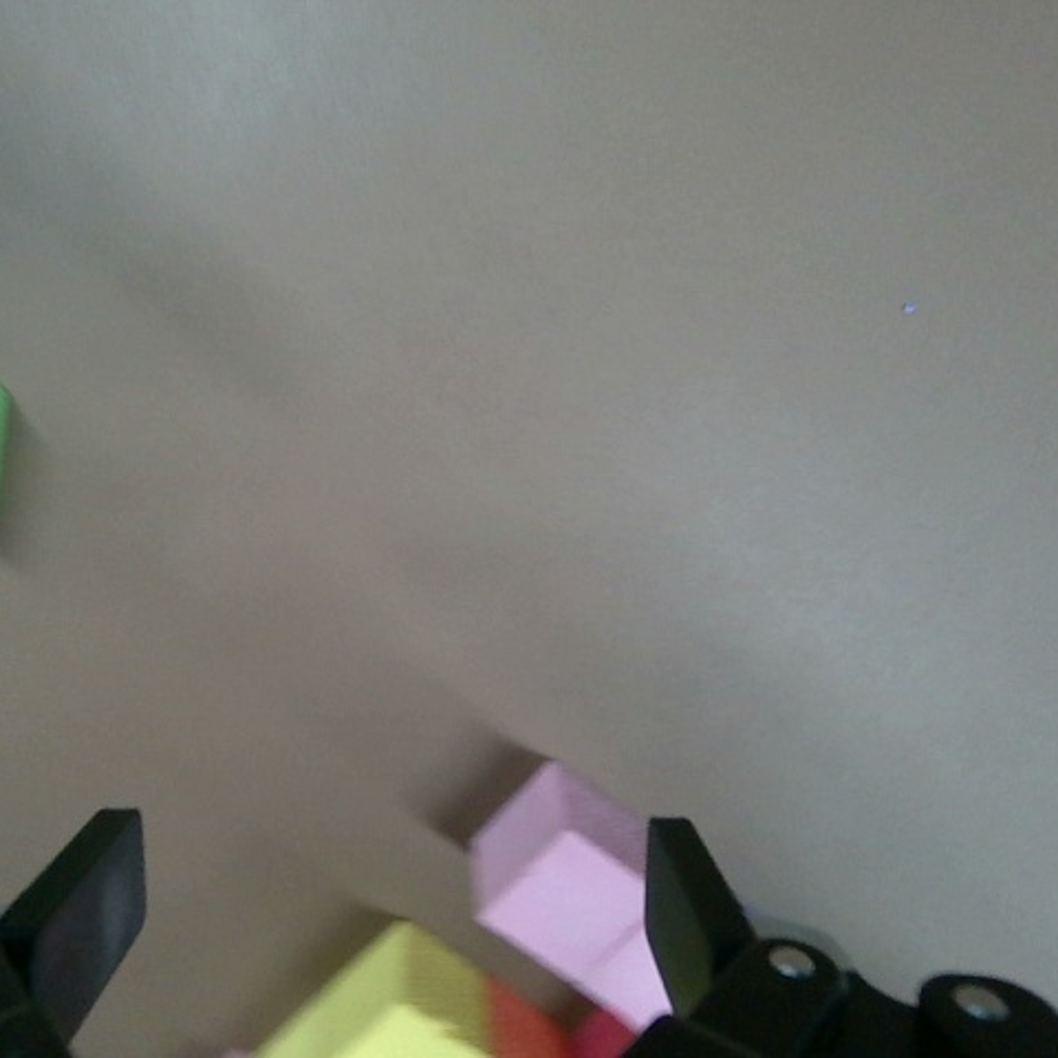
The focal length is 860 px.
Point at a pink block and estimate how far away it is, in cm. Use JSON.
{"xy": [558, 858], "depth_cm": 37.6}
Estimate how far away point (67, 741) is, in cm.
42.6
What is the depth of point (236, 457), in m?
0.390
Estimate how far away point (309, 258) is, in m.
0.368
